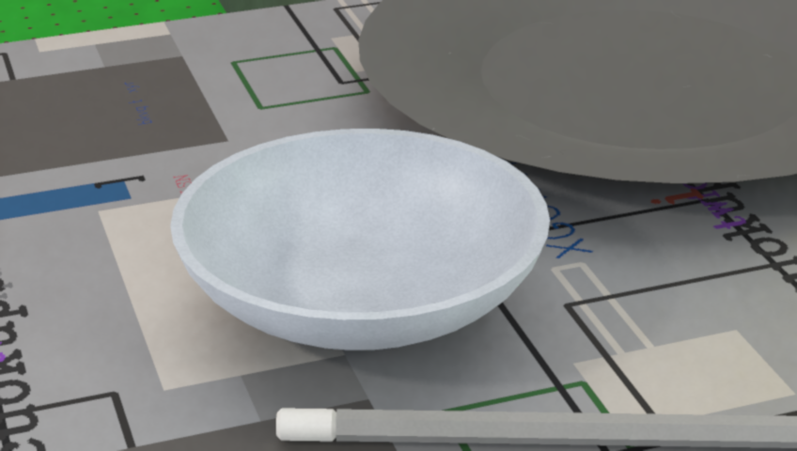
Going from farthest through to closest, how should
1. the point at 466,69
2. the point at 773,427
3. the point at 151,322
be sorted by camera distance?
1. the point at 466,69
2. the point at 151,322
3. the point at 773,427

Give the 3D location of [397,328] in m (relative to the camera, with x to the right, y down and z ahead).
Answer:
(0.000, 0.024, 0.385)

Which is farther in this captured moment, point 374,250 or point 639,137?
point 639,137

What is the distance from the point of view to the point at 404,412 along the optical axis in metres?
0.379

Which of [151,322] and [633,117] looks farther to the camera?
[633,117]

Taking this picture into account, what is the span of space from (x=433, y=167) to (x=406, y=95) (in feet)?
0.176

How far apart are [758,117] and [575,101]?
5.7 cm

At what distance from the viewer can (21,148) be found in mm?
506

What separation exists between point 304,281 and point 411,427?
70 millimetres

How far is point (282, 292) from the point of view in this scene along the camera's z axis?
1.404 ft

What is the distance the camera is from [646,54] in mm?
555

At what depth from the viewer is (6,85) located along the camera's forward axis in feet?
1.784

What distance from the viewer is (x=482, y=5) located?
0.576 m

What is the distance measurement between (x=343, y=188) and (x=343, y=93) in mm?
84

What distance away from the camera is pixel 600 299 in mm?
432

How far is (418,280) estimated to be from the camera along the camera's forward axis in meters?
0.433

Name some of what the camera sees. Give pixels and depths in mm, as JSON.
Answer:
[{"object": "bowl", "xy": [360, 236], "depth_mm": 452}]

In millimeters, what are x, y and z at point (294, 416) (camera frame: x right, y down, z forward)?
(-24, 44, 377)
